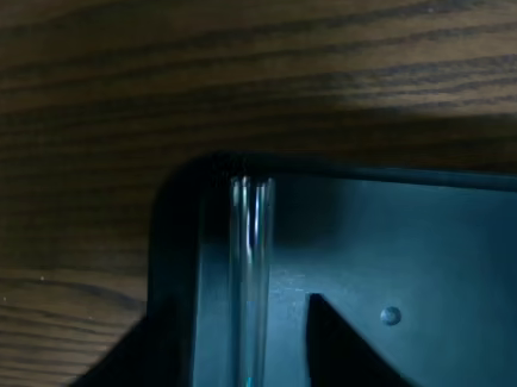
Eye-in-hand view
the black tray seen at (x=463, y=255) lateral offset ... 9 cm to the right
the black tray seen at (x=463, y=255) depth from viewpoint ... 16 cm
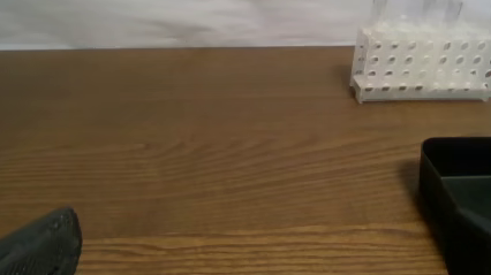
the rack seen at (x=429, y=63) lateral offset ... 21 cm to the right
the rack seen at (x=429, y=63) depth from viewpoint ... 48 cm
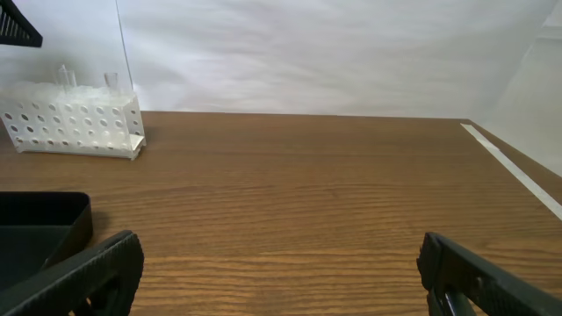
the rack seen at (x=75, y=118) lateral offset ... 32 cm to the left
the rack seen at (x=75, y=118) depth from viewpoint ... 41 cm
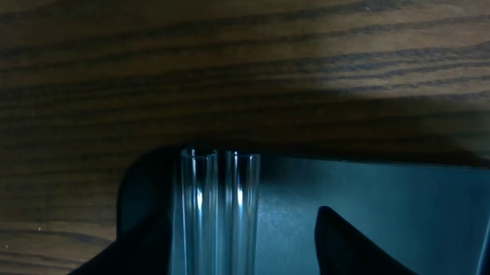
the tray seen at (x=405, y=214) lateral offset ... 8 cm to the right
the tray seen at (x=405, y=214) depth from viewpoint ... 15 cm
